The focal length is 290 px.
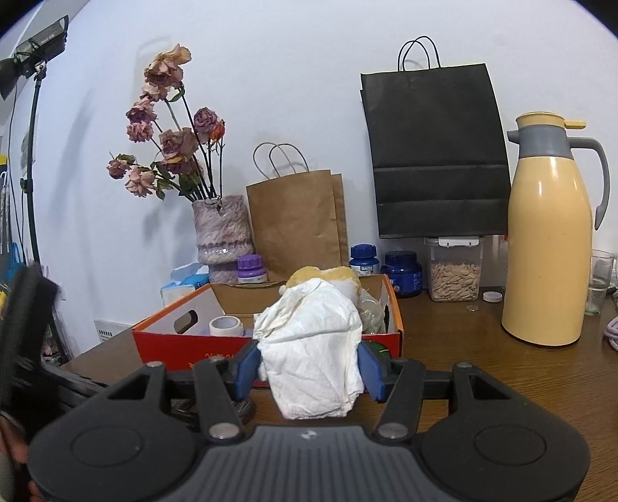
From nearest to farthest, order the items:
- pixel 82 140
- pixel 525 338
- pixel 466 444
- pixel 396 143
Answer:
pixel 466 444 < pixel 525 338 < pixel 396 143 < pixel 82 140

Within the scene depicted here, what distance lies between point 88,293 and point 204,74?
3.477ft

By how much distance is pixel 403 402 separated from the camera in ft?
0.23

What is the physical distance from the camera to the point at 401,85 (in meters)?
0.42

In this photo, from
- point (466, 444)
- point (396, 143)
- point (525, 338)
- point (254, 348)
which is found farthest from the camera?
point (396, 143)

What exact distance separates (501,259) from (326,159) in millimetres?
453

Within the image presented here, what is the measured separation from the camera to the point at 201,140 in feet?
1.60

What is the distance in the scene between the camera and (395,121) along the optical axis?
0.45 m

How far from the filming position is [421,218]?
465 millimetres

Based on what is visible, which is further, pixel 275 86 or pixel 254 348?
pixel 275 86

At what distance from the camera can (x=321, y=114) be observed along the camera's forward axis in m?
0.57

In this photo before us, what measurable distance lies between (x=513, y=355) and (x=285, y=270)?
467mm

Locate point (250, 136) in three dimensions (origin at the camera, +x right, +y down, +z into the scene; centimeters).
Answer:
(-14.5, -34.9, 63.5)

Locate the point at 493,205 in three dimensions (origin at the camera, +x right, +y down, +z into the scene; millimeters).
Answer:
(320, -128, 414)

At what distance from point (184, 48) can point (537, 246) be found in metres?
0.63

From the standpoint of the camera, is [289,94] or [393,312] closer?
[393,312]

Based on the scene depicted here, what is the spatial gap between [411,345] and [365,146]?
427mm

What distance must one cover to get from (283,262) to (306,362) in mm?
497

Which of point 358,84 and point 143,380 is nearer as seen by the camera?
point 143,380

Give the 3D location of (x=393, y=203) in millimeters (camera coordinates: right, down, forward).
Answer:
(146, -132, 478)

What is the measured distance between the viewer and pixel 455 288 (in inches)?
19.12

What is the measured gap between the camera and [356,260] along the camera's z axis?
584mm

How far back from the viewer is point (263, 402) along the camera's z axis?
281mm
